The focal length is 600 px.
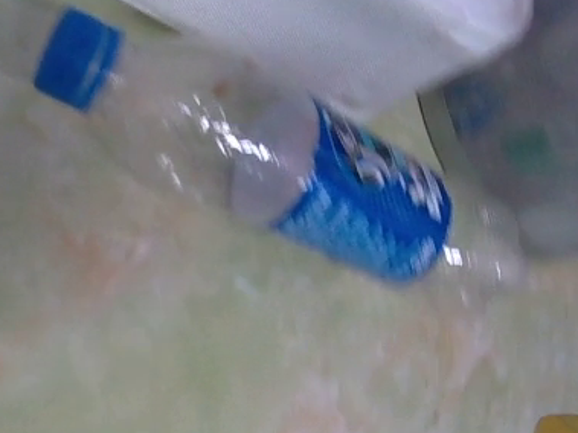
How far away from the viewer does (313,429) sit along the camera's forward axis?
25.9 cm

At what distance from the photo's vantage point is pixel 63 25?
185 millimetres

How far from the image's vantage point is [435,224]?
25.4 cm

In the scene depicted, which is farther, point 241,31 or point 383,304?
point 383,304

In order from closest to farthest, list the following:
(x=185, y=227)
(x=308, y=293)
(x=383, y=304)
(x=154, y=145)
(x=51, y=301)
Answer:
(x=51, y=301) < (x=154, y=145) < (x=185, y=227) < (x=308, y=293) < (x=383, y=304)

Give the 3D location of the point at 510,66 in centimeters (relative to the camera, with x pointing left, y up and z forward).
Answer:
(-12.9, 8.8, 36.7)

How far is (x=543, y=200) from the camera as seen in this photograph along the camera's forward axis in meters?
0.37

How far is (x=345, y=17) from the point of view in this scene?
0.818 feet

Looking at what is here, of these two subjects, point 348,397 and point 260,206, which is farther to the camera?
point 348,397

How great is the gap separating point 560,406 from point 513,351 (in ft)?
0.18

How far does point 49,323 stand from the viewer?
19.4cm

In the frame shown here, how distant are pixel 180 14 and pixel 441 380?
226mm

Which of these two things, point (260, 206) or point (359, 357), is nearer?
point (260, 206)

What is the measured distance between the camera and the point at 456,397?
13.00 inches

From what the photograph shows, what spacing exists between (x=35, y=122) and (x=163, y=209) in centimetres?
5.9

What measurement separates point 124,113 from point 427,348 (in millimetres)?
205

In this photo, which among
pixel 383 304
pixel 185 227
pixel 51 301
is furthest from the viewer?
pixel 383 304

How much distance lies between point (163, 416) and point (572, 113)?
0.888ft

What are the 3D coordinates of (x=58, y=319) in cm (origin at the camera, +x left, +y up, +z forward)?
(7.8, -3.5, 19.6)

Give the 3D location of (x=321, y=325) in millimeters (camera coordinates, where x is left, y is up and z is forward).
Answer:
(-14, -50, 277)

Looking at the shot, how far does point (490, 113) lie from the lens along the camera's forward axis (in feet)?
1.20

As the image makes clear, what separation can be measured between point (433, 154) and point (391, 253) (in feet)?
0.50

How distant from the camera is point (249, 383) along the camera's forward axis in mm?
243
